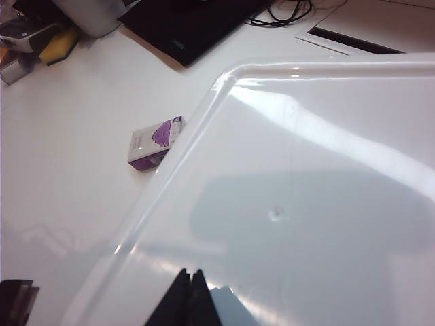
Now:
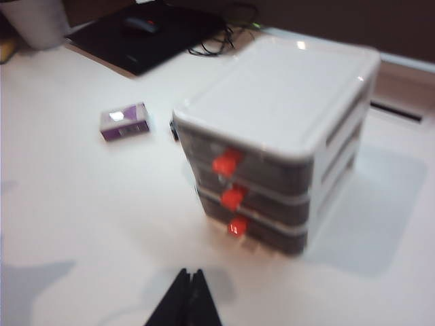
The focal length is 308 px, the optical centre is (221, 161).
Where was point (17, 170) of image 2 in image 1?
[52, 204]
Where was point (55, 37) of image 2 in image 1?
[109, 21]
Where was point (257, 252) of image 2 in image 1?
out of view
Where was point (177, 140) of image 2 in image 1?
hidden
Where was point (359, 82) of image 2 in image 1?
out of view
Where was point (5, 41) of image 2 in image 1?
[67, 30]
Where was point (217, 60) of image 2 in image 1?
[288, 31]
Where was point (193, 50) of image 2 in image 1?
[256, 20]
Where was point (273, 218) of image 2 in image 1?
out of view
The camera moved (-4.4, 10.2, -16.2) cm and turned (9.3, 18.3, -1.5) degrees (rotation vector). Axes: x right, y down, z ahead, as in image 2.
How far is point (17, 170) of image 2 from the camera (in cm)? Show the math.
In image 1: (52, 204)
Lens distortion: small
Without the rotation = (52, 204) rotated by (-9.3, -18.3, 1.5) degrees = (-125, 271)
Parallax in x = -125 - 17 = -142 px
Pixels from centre = -125 - 221 = -346 px
Depth = (focal length * move right - pixels from centre * move ahead) / parallax = (308 * (-4.4) - (-346) * (-16.2)) / (-142) = (-1355.2 - 5605.2) / (-142) = -6960.4 / (-142) = 49.0 cm
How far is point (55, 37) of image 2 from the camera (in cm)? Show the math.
In image 1: (109, 21)
Lens distortion: small
Without the rotation = (109, 21) rotated by (-9.3, -18.3, 1.5) degrees = (-5, 54)
Parallax in x = -5 - 55 = -60 px
Pixels from centre = -5 - 221 = -226 px
Depth = (focal length * move right - pixels from centre * move ahead) / parallax = (308 * (-4.4) - (-226) * (-16.2)) / (-60) = (-1355.2 - 3661.2) / (-60) = -5016.4 / (-60) = 83.6 cm
